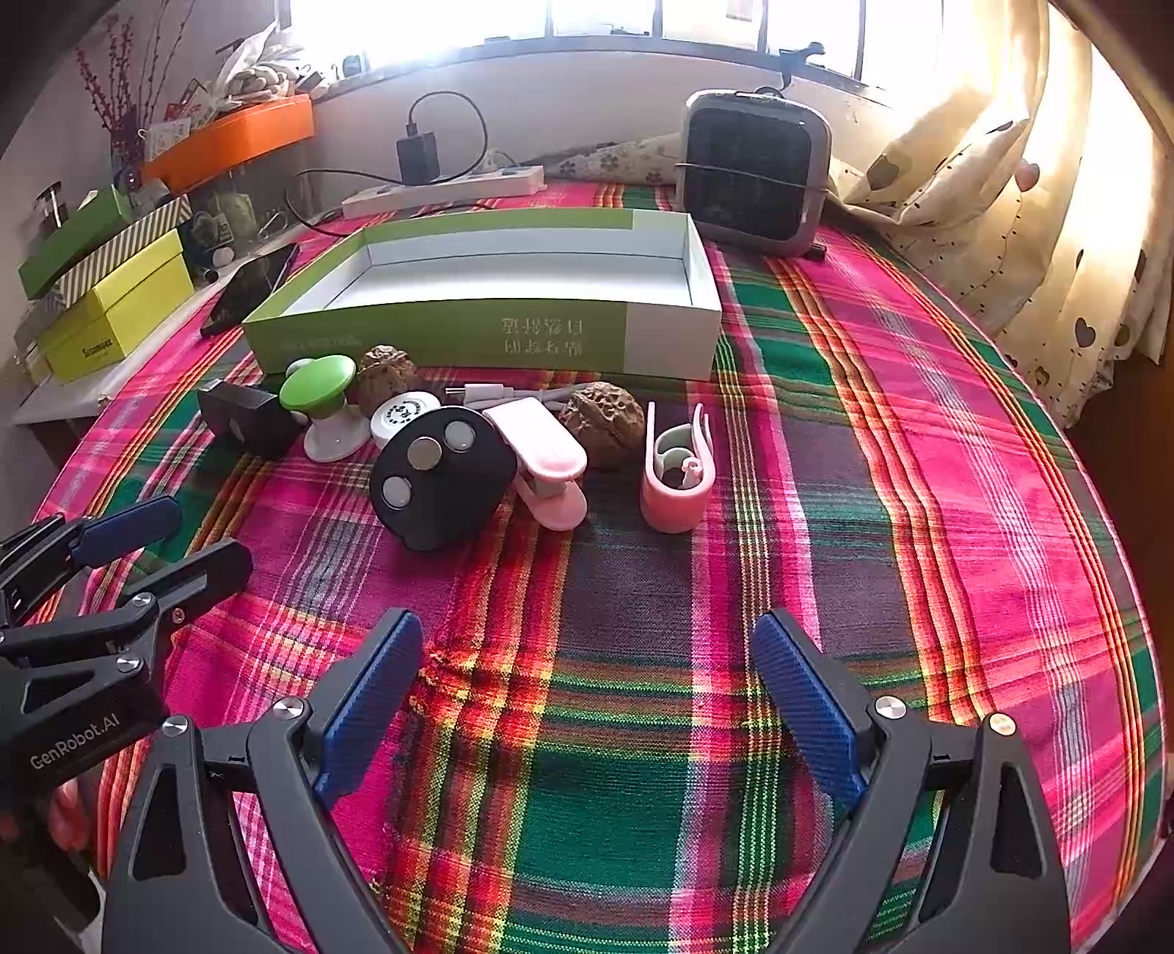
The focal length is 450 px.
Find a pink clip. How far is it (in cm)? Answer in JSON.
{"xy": [552, 459], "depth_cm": 12.6}
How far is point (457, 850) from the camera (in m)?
0.079
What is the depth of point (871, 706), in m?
0.064
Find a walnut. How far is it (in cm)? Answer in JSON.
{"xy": [605, 419], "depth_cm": 14.3}
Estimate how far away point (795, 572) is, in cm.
12.7
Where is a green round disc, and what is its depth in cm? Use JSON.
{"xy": [315, 389], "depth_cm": 14.3}
